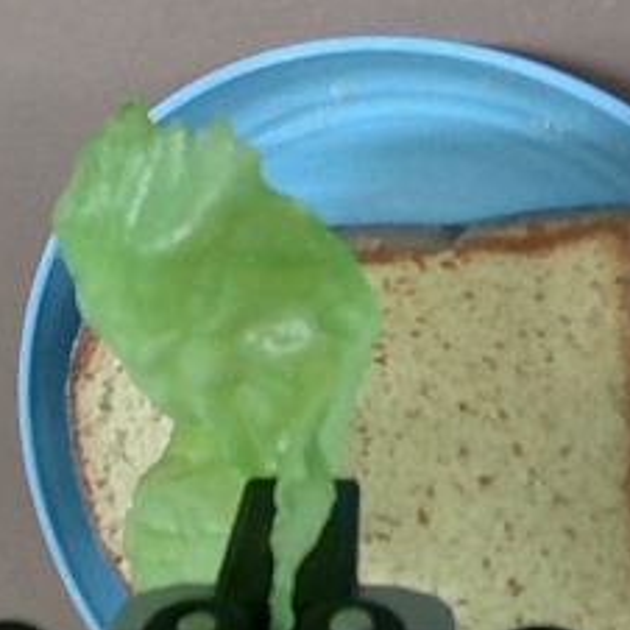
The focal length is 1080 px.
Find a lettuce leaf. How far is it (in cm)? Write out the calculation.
Location: (238, 310)
Edge pixels: (137, 384), (374, 331)
Apparent span = √((374 - 137)² + (384 - 331)²) = 243 px
Physical span ≈ 3.5 cm
Depth = focal length · physical span / apparent span = 1080 · 3.5 / 243 = 15.6 cm
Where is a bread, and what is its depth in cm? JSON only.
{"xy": [503, 430], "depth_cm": 22.8}
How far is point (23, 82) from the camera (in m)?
0.288
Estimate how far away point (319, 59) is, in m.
0.228
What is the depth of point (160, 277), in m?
0.149
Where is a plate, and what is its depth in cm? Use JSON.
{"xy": [380, 129], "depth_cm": 24.3}
